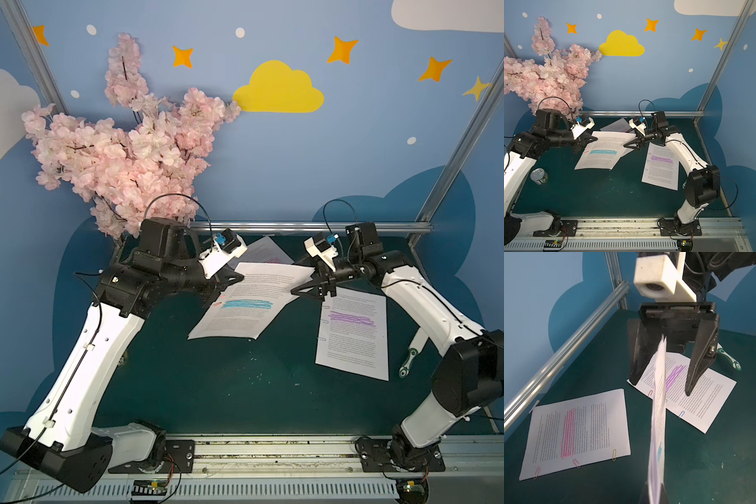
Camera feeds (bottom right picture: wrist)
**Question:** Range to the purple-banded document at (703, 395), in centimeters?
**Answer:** Roughly 55.0cm.

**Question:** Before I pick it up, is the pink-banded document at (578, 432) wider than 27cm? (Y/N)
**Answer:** N

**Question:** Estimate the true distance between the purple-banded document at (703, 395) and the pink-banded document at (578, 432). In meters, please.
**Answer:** Best guess: 0.388m.

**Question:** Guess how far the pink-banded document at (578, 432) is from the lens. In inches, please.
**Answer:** 20.0in or so.

